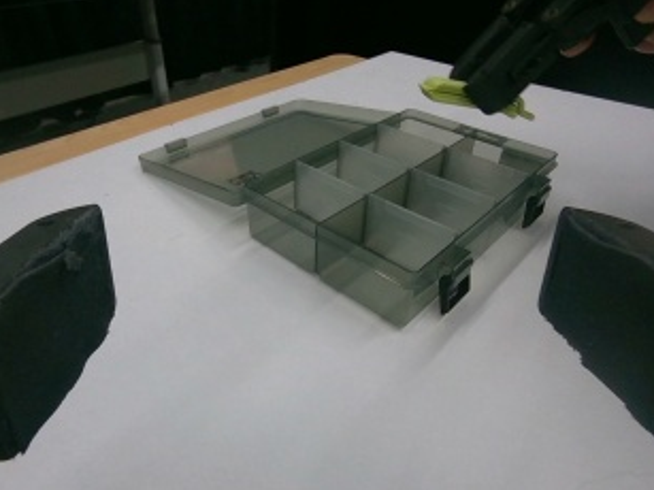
distance camera to point [113, 162] ... 39.6 centimetres
farther item, point [512, 339] vs point [41, 75] ... point [41, 75]
measured depth of point [623, 182] ... 41.1 centimetres
point [222, 47] or point [282, 312] farther away ... point [222, 47]
measured depth of point [271, 365] ... 23.4 centimetres
